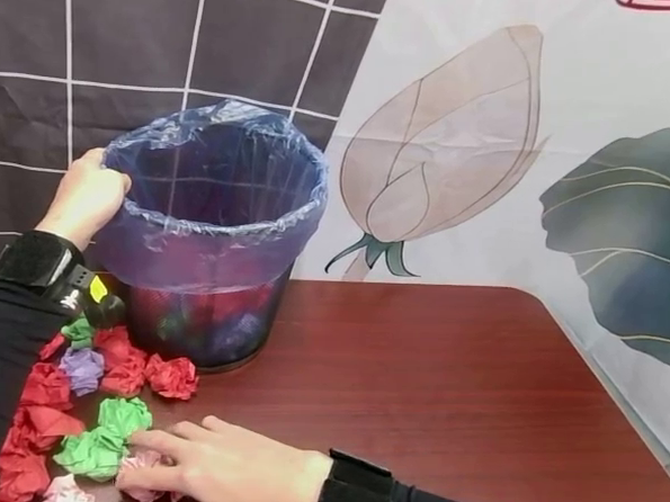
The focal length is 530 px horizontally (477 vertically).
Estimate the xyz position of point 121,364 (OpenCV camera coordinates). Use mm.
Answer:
(-242, 144, 570)

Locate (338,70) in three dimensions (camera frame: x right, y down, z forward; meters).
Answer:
(0.003, -0.218, 0.586)

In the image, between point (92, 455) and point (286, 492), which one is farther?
point (92, 455)

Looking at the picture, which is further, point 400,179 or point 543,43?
point 400,179

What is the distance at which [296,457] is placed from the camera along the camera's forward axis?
0.436 metres

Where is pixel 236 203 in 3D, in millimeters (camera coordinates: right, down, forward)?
(-127, -69, 675)

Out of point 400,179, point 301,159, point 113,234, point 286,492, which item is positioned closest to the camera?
point 286,492

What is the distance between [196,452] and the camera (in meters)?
0.446

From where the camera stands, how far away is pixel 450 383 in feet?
2.291

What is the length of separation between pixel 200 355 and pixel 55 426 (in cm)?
17.7

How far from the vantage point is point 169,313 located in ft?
1.799

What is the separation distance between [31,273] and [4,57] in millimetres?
276

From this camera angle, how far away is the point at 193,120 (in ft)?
1.899

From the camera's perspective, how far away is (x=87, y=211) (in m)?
0.410

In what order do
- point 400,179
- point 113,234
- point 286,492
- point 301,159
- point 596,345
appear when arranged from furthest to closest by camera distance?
point 596,345 > point 400,179 > point 301,159 > point 113,234 > point 286,492

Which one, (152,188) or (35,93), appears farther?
(152,188)

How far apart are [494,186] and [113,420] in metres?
0.561

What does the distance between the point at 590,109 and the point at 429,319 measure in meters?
0.349

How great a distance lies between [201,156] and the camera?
0.623m

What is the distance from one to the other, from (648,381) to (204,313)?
57.4cm

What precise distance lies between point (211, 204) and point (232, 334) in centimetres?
19.5

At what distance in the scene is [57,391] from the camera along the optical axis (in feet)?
1.690

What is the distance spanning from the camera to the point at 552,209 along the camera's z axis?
0.791 m
